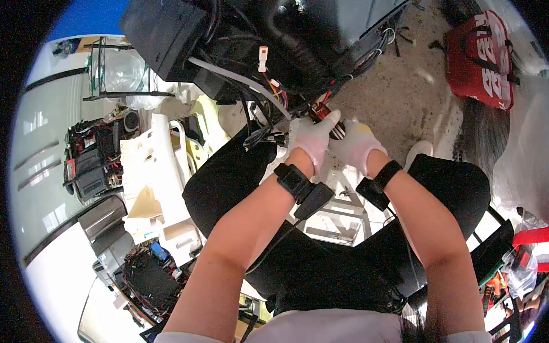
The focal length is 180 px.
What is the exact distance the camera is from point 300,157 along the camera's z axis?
28.3 centimetres

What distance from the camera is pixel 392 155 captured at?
0.62m

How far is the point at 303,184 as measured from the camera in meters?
0.28

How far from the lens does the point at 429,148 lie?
0.52m

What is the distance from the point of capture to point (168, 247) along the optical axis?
0.53 meters

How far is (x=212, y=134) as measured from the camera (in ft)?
2.89

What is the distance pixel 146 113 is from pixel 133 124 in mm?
176

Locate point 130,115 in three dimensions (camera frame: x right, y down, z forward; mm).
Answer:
(-1050, -411, 984)

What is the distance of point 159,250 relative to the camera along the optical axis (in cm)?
113.2

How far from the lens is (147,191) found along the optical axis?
797 millimetres

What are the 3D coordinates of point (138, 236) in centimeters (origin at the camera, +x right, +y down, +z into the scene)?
(-75.8, 34.0, 75.9)

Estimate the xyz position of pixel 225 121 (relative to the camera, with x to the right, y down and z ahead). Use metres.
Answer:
(-0.229, -0.235, 0.818)

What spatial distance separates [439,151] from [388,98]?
309mm

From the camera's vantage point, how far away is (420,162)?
0.50 meters
